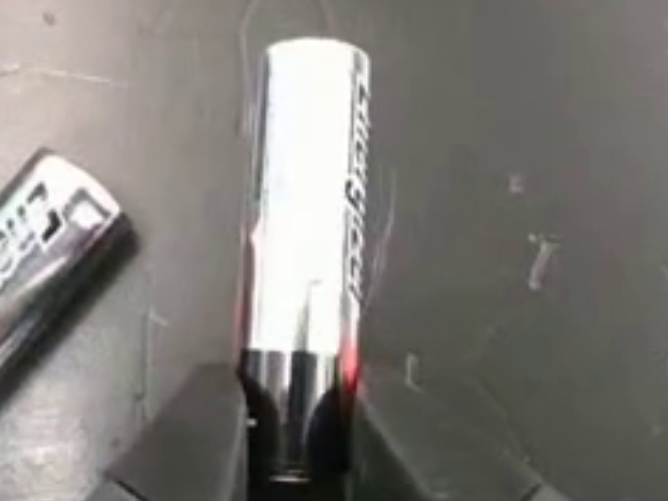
Let me know the length of the shiny silver battery.
Answer:
2.0 inches.
Test: the shiny silver battery width greater than 0.95 inches? Return a boolean.
Answer:
False
depth of the shiny silver battery
Answer:
4.0 inches.
